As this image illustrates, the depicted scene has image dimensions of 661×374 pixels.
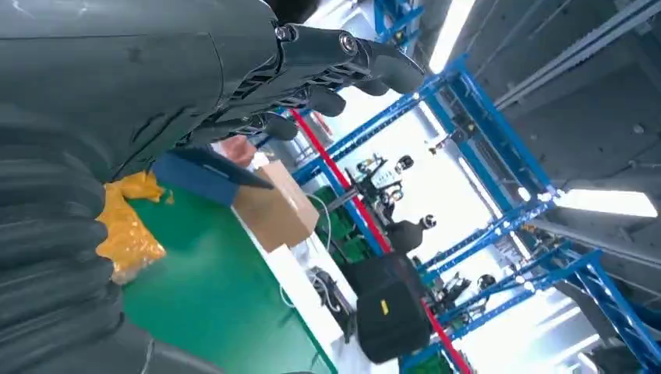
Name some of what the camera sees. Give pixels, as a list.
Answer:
- yellow sheet [129,227]

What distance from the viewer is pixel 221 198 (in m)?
0.789

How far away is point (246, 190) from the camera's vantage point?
0.828 m

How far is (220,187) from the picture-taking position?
77.5 centimetres
